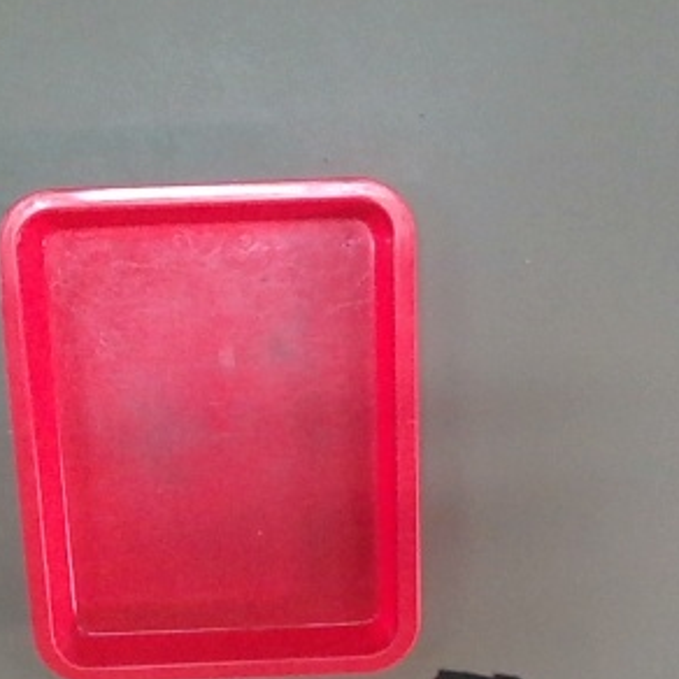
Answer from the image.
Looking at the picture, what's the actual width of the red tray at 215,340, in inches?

Maybe 10.4 in.

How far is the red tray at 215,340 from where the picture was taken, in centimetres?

That's 60.7 cm.

